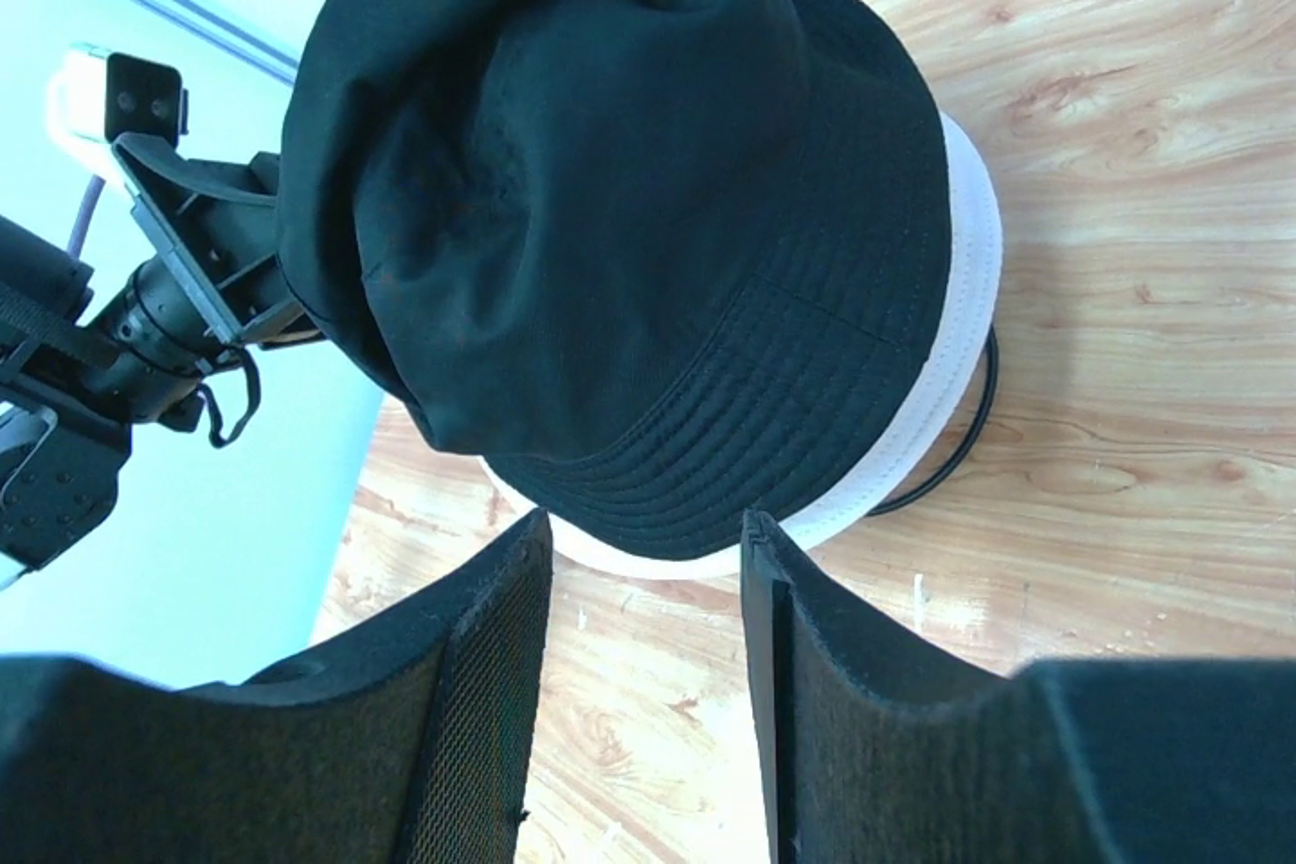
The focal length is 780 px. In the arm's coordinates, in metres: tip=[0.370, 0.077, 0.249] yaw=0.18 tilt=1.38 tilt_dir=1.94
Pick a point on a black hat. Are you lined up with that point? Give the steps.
Black hat: pixel (641, 216)
Going straight down, the gripper lands at: (1081, 664)
Offset right in the picture ≈ -0.018 m
Offset up in the picture ≈ 0.094 m
Picture right, in the arm's axes = (cos(yaw), sin(yaw)) = (cos(0.18), sin(0.18)) = (0.984, 0.179)
Picture up, in the arm's axes = (-sin(yaw), cos(yaw)) = (-0.179, 0.984)
Move = offset right · picture right + offset up · picture up = -0.018 · (0.984, 0.179) + 0.094 · (-0.179, 0.984) = (-0.035, 0.089) m
Goal = tip + move = (0.370, 0.077) + (-0.035, 0.089) = (0.335, 0.166) m
Length of the move = √((-0.035)² + 0.089²) = 0.096 m
Lined up (within 0.02 m)? 0.096 ≥ 0.02, so no
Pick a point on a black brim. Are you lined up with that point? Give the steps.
Black brim: pixel (780, 405)
Going straight down, the gripper lands at: (1081, 664)
Offset right in the picture ≈ -0.017 m
Offset up in the picture ≈ 0.058 m
Picture right, in the arm's axes = (cos(yaw), sin(yaw)) = (cos(0.18), sin(0.18)) = (0.984, 0.179)
Picture up, in the arm's axes = (-sin(yaw), cos(yaw)) = (-0.179, 0.984)
Move = offset right · picture right + offset up · picture up = -0.017 · (0.984, 0.179) + 0.058 · (-0.179, 0.984) = (-0.027, 0.054) m
Goal = tip + move = (0.370, 0.077) + (-0.027, 0.054) = (0.343, 0.131) m
Length of the move = √((-0.027)² + 0.054²) = 0.060 m
Lined up (within 0.02 m)? 0.060 ≥ 0.02, so no
